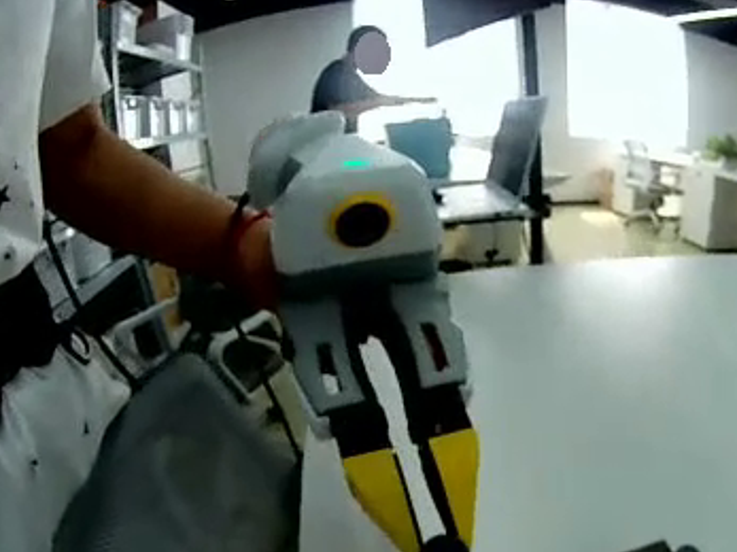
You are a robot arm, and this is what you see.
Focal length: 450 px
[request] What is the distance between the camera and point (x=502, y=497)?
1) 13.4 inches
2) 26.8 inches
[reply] 1)
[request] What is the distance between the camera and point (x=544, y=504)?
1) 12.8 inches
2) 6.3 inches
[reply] 1)
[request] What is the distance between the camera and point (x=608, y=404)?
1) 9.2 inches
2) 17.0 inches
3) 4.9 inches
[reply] 2)
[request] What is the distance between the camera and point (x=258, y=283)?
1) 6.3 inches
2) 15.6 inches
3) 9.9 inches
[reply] 3)
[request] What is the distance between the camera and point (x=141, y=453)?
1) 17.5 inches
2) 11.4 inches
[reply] 2)
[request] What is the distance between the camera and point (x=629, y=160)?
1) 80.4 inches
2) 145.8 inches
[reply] 2)
